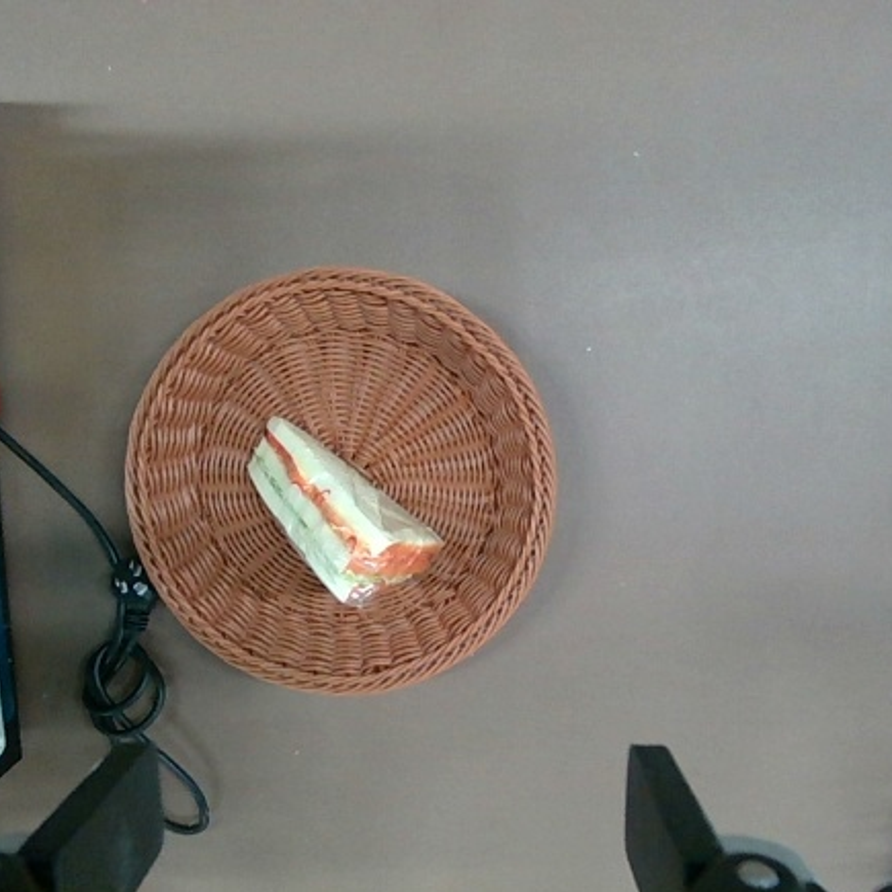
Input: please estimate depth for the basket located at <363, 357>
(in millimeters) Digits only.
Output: 569
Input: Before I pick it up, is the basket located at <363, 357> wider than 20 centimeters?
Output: yes
